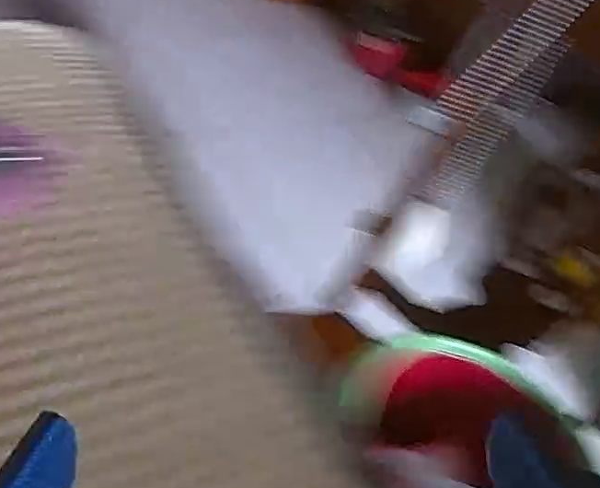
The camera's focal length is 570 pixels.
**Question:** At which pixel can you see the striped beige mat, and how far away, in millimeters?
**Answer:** [106, 422], 202 millimetres

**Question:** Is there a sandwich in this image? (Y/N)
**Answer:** N

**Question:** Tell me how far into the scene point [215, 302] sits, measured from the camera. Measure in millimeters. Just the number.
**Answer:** 261

